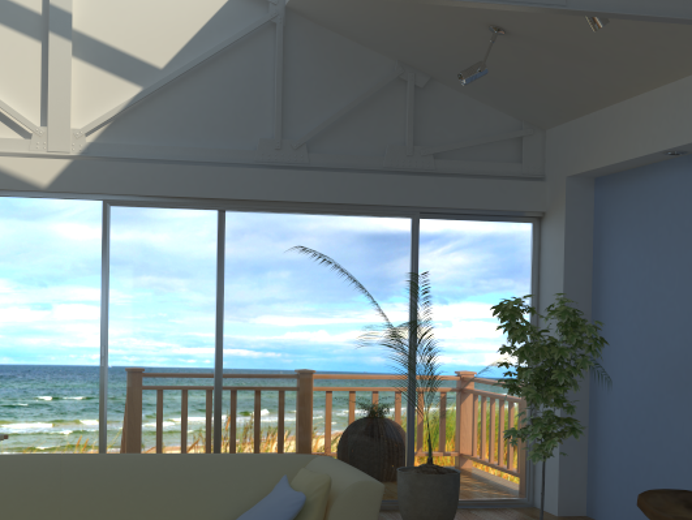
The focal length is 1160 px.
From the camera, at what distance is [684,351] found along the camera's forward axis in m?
6.40

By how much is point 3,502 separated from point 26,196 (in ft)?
9.43

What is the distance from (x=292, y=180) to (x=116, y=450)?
204cm

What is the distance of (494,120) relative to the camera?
788cm

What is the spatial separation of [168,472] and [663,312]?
3.19 m

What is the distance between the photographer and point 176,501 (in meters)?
4.79

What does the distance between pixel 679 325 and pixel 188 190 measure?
3063mm

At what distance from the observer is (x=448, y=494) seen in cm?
666

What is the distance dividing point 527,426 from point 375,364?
77.1 inches

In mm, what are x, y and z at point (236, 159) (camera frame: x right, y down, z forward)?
(-699, -635, 7409)

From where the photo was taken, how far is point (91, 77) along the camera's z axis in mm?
7270

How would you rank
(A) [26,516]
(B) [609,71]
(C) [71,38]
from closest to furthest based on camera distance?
(A) [26,516], (B) [609,71], (C) [71,38]

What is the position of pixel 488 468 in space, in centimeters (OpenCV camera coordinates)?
(96, 142, 779)

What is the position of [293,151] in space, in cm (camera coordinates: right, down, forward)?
(-34, -69, 750)

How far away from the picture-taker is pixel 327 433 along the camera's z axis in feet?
24.6

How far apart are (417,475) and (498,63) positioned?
8.18 ft

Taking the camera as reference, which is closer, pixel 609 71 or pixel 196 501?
pixel 196 501

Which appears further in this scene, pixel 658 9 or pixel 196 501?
pixel 196 501

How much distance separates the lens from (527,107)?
299 inches

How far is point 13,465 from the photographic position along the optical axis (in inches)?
187

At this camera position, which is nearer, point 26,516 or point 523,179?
point 26,516

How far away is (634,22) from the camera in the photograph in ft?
18.9

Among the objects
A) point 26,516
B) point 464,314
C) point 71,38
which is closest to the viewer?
point 26,516
